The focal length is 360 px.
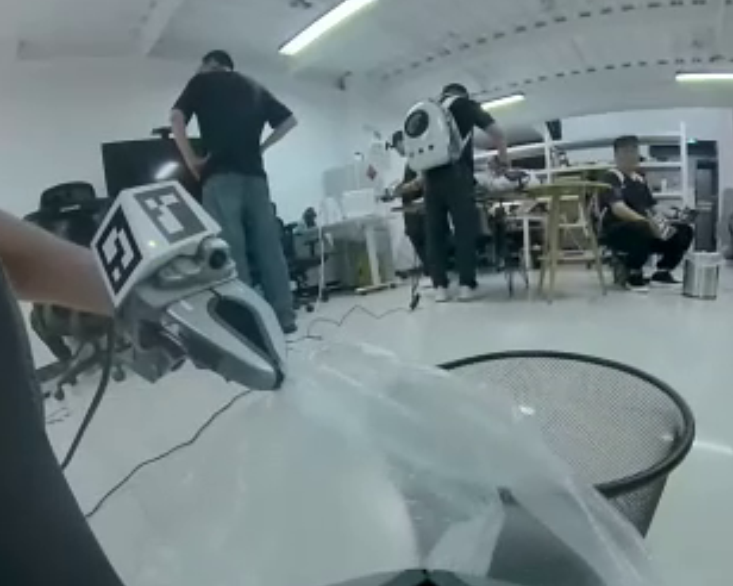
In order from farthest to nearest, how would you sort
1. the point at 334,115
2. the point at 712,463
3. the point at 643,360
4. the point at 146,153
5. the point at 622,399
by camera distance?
the point at 334,115 → the point at 146,153 → the point at 643,360 → the point at 712,463 → the point at 622,399

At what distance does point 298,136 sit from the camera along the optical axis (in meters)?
4.510

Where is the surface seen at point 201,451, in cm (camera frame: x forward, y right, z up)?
(83.5, -43.5, -37.4)

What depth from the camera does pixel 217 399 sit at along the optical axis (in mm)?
1224

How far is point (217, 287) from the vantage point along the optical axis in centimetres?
32.2

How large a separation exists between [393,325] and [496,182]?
45.97 inches

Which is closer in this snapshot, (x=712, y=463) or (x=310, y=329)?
(x=712, y=463)

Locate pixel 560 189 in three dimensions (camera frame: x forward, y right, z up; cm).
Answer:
(195.9, 108.5, 65.4)

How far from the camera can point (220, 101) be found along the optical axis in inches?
79.46

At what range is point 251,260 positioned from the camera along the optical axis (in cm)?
224.8

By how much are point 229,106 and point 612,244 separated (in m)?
2.774

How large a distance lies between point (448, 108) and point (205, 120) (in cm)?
137.8

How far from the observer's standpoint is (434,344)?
1.440 m

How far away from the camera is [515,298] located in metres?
2.271

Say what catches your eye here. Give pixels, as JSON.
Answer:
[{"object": "basket", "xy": [596, 415]}, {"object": "bag", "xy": [441, 444]}]

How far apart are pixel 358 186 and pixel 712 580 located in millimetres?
4480

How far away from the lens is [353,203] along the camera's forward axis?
3.632 m

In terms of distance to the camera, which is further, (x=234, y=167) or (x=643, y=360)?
(x=234, y=167)
